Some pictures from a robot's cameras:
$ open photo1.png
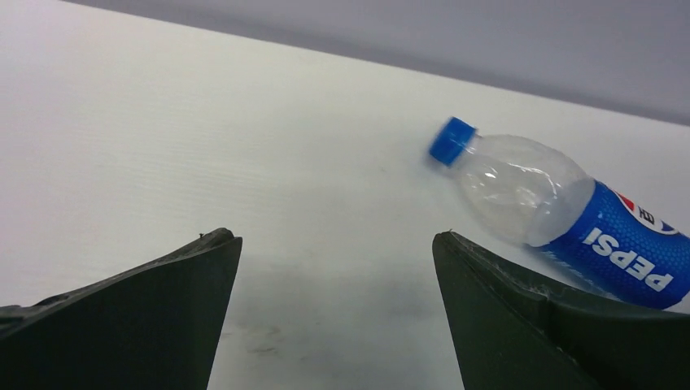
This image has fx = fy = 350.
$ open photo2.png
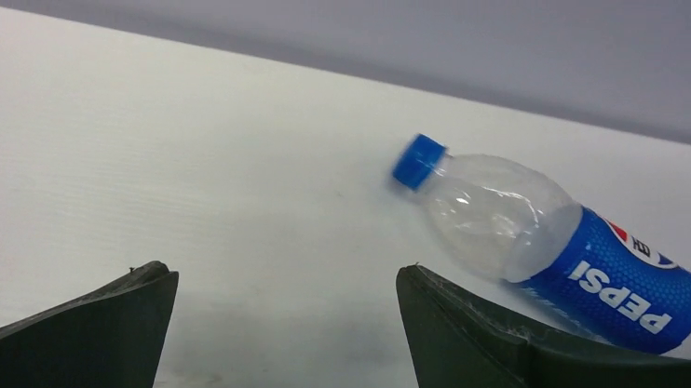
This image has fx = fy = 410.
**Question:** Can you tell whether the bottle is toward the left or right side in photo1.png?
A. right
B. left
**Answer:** A. right

